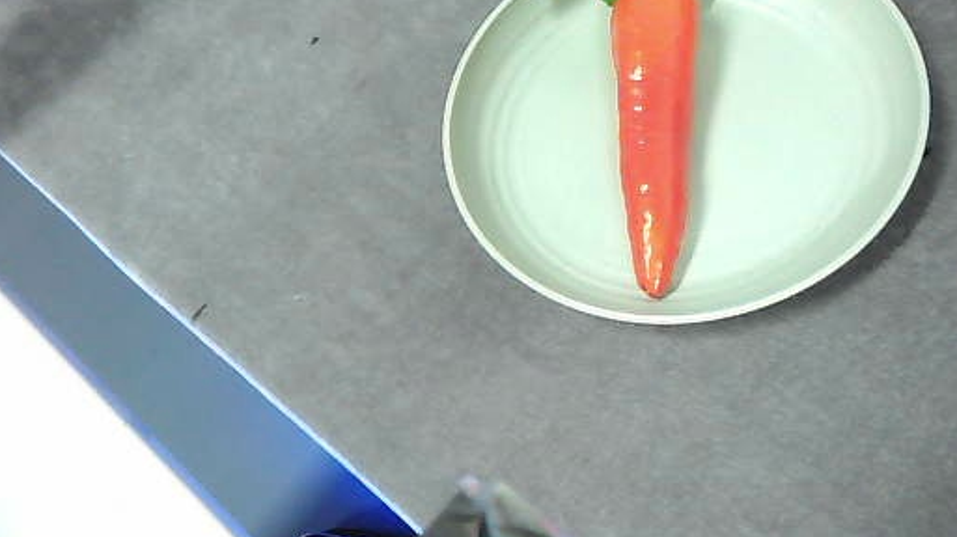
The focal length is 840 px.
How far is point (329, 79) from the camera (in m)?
0.435
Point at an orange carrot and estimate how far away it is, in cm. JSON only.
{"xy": [657, 107], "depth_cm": 35.0}
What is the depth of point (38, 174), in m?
0.453
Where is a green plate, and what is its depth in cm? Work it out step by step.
Pixel: (806, 125)
Endpoints: (457, 206), (922, 56)
Size in the image = √((922 - 457)² + (206 - 56)²) = 489 px
Physical size ≈ 19.7 cm
Depth = focal length · physical size / size in the image = 840 · 19.7 / 489 = 33.8 cm
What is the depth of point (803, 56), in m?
0.375
